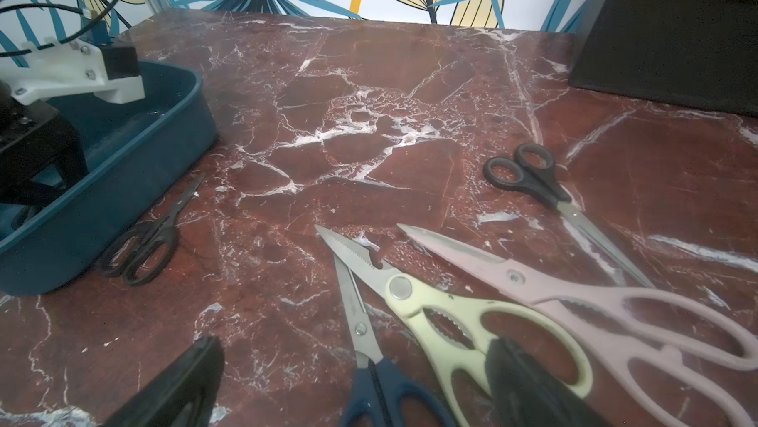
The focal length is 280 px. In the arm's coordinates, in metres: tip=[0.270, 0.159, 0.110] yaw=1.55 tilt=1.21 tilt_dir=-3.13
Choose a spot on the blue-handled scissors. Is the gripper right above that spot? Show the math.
Blue-handled scissors: at (382, 385)
Going straight down, the gripper lands at: (366, 398)
Error right in the picture ~ 0.009 m
Error up in the picture ~ 0.006 m
Picture right, in the arm's axes = (cos(yaw), sin(yaw)) = (cos(1.55), sin(1.55)) = (0.021, 1.000)
Picture up, in the arm's axes = (-sin(yaw), cos(yaw)) = (-1.000, 0.021)
Move = error right * picture right + error up * picture up = 0.009 * (0.021, 1.000) + 0.006 * (-1.000, 0.021) = (-0.006, 0.009) m
Goal = tip + move = (0.270, 0.159) + (-0.006, 0.009) = (0.264, 0.168) m
Distance to move = sqrt((-0.006)**2 + 0.009**2) = 0.011 m
Lined up (within 0.02 m)? 0.011 < 0.02, so yes
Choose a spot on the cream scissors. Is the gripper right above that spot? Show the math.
Cream scissors: at (407, 295)
Going straight down, the gripper lands at: (366, 398)
Error right in the picture ~ 0.030 m
Error up in the picture ~ 0.055 m
Picture right, in the arm's axes = (cos(yaw), sin(yaw)) = (cos(1.55), sin(1.55)) = (0.021, 1.000)
Picture up, in the arm's axes = (-sin(yaw), cos(yaw)) = (-1.000, 0.021)
Move = error right * picture right + error up * picture up = 0.030 * (0.021, 1.000) + 0.055 * (-1.000, 0.021) = (-0.054, 0.031) m
Goal = tip + move = (0.270, 0.159) + (-0.054, 0.031) = (0.216, 0.190) m
Distance to move = sqrt((-0.054)**2 + 0.031**2) = 0.062 m
Lined up (within 0.02 m)? 0.062 >= 0.02, so no
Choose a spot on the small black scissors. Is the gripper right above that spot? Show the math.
Small black scissors: at (147, 236)
Going straight down, the gripper lands at: (366, 398)
Error right in the picture ~ -0.195 m
Error up in the picture ~ 0.116 m
Picture right, in the arm's axes = (cos(yaw), sin(yaw)) = (cos(1.55), sin(1.55)) = (0.021, 1.000)
Picture up, in the arm's axes = (-sin(yaw), cos(yaw)) = (-1.000, 0.021)
Move = error right * picture right + error up * picture up = -0.195 * (0.021, 1.000) + 0.116 * (-1.000, 0.021) = (-0.120, -0.193) m
Goal = tip + move = (0.270, 0.159) + (-0.120, -0.193) = (0.150, -0.034) m
Distance to move = sqrt((-0.120)**2 + (-0.193)**2) = 0.227 m
Lined up (within 0.02 m)? 0.227 >= 0.02, so no
